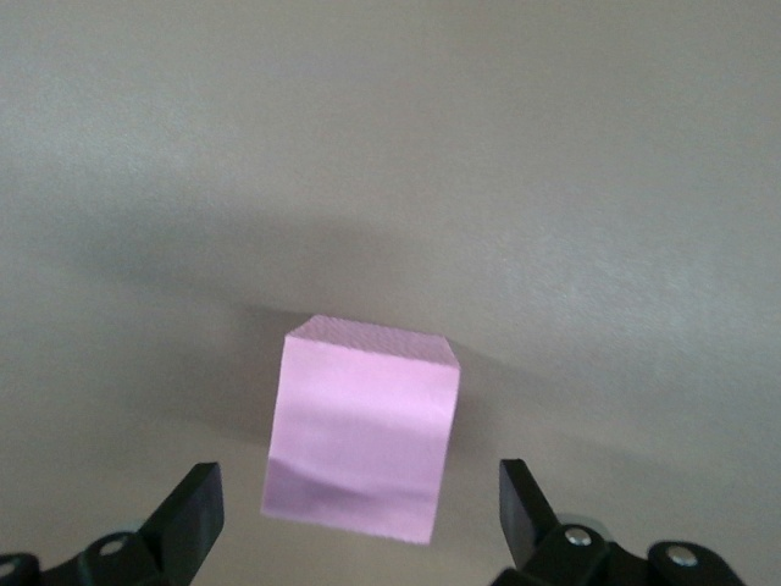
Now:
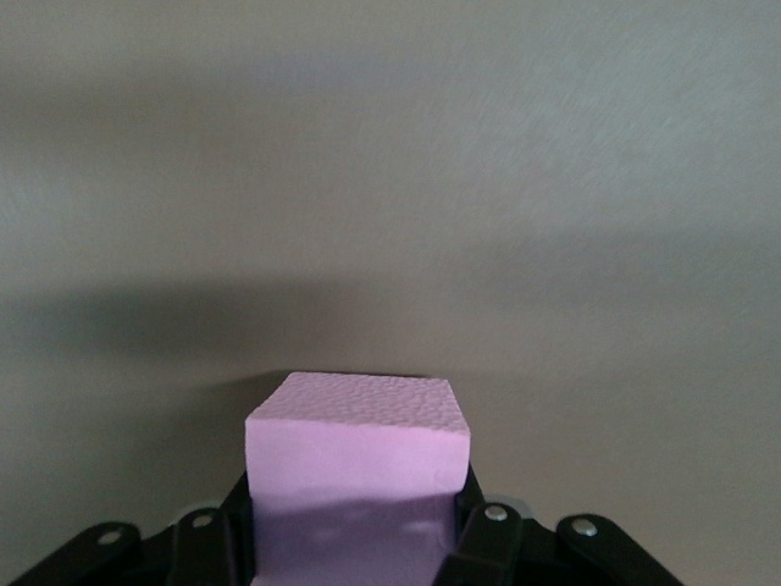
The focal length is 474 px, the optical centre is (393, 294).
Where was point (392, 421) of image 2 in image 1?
moved
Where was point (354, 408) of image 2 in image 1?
moved
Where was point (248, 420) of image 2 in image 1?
moved
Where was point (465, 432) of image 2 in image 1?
moved
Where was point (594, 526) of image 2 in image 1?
on the gripper
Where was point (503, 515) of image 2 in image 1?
on the gripper
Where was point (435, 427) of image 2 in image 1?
moved
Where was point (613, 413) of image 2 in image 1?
out of view
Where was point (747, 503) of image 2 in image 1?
out of view
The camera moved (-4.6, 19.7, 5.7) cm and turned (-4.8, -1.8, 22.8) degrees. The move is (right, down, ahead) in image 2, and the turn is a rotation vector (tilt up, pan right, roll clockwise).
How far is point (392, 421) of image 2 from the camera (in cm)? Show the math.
Match in image 1: it moved, so can't triangulate
Estimated depth ~ 12.3 cm
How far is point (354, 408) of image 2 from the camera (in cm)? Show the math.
Match in image 1: it moved, so can't triangulate
Estimated depth ~ 13.5 cm
